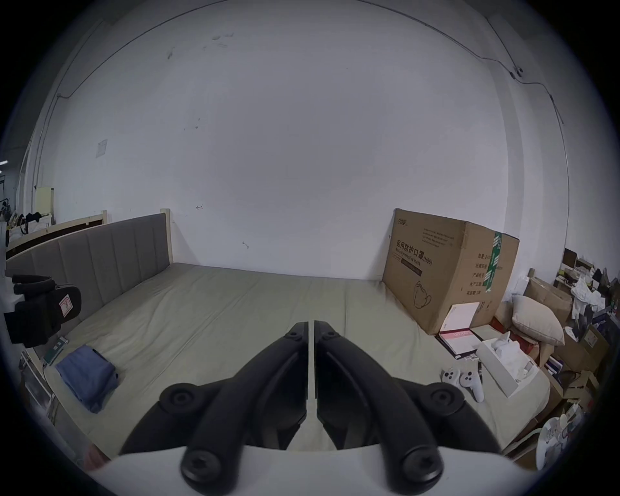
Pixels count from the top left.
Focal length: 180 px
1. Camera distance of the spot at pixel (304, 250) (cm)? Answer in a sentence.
In this image, the depth of the spot at pixel (304, 250) is roughly 113.2 cm.
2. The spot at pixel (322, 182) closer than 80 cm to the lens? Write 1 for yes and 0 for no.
0
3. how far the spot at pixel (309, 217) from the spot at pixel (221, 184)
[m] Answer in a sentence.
The vector from the spot at pixel (309, 217) to the spot at pixel (221, 184) has a length of 0.582 m.
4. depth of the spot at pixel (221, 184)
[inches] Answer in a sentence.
The spot at pixel (221, 184) appears at a camera distance of 39.5 in.
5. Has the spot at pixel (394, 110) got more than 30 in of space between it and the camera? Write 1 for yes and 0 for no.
1
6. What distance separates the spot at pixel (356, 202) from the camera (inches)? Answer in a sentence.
The depth of the spot at pixel (356, 202) is 42.1 in.
